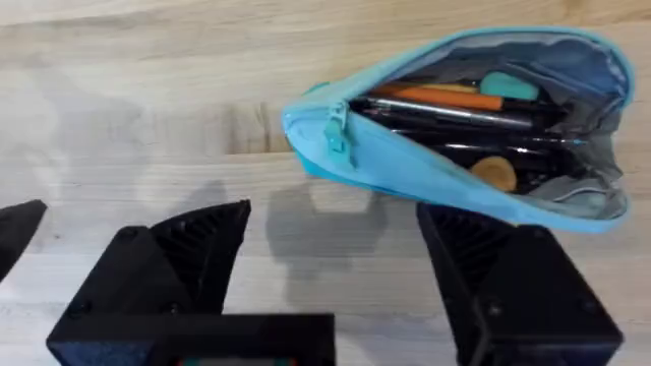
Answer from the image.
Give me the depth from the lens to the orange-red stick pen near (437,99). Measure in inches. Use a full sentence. Relative to the camera, the orange-red stick pen near (437,99) sits at a depth of 10.9 inches.
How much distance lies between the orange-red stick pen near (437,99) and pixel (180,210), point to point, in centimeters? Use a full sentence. The actual distance between the orange-red stick pen near (437,99) and pixel (180,210) is close to 24.3 centimeters.
